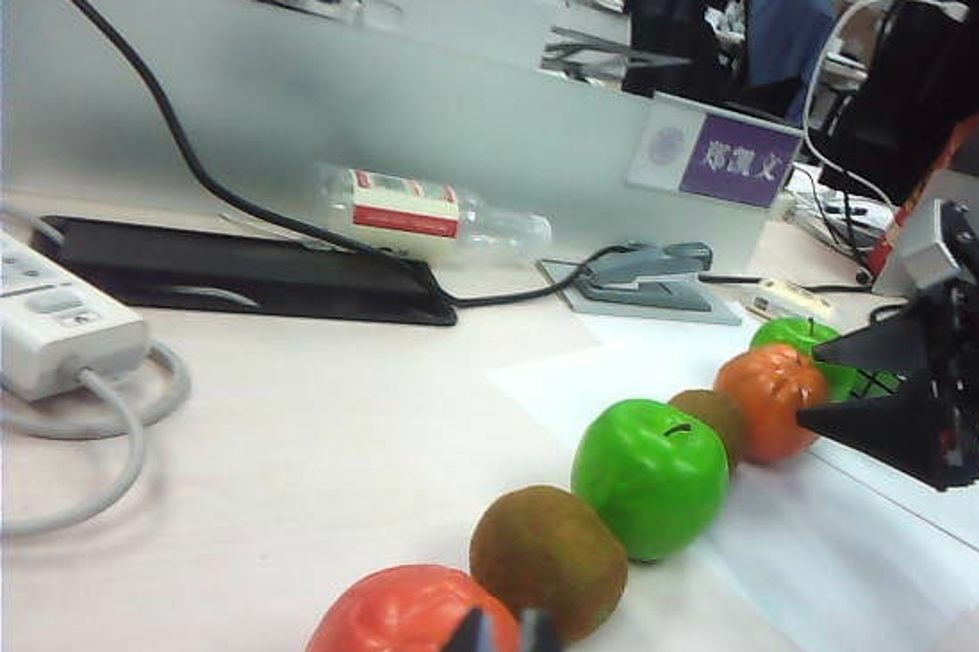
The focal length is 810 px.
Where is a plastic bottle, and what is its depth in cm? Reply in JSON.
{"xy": [430, 221], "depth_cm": 62.8}
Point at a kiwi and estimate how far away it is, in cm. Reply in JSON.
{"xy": [544, 554], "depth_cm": 34.0}
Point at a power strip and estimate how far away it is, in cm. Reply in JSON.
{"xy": [61, 328], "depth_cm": 37.7}
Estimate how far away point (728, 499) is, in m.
0.50
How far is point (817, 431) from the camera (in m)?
0.47
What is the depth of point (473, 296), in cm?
64.2
